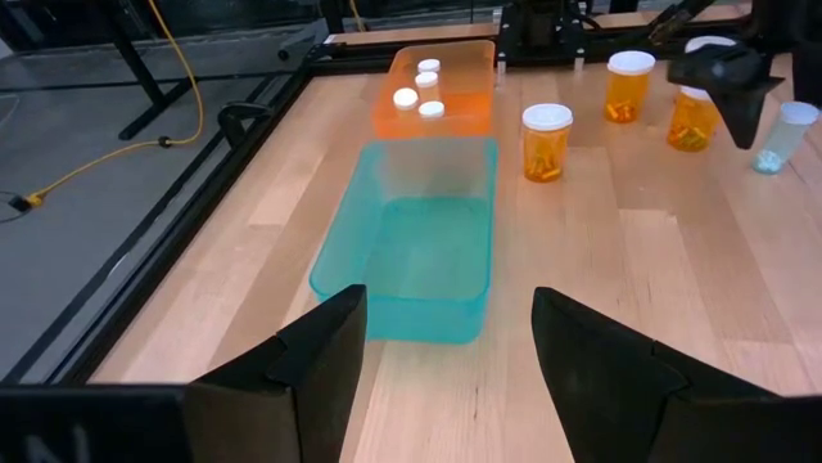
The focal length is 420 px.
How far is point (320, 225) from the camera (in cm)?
43.3
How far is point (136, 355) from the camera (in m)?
0.349
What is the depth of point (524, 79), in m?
0.587
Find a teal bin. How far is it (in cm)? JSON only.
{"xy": [409, 239], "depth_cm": 39.9}
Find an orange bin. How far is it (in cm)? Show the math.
Location: (466, 57)
Edge pixels: (381, 91), (492, 87)
Size in the image = √((492 - 381)² + (91 - 87)²) = 111 px
Physical size ≈ 12.9 cm
Depth = focal length × physical size / size in the image = 420 × 12.9 / 111 = 48.8 cm
